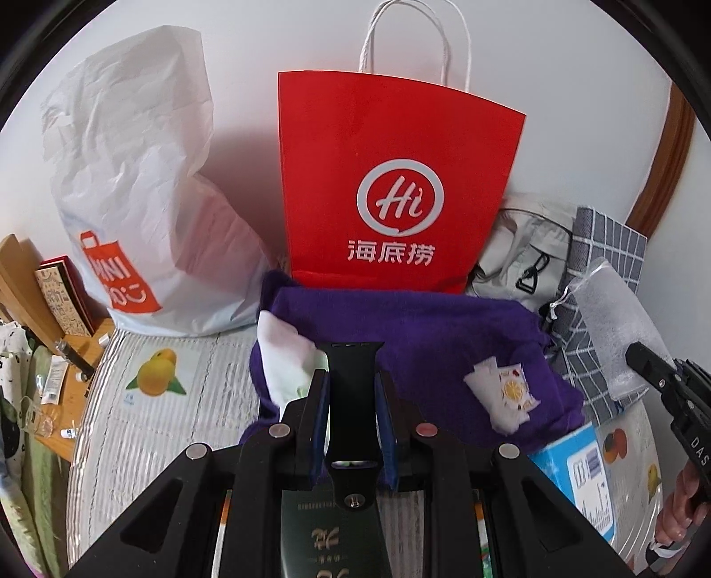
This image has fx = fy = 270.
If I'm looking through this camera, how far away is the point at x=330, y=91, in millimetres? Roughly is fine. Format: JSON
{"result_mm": 167}
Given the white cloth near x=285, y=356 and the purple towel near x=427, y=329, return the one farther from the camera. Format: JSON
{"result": "purple towel"}
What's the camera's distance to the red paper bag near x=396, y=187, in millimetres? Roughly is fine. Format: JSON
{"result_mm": 234}
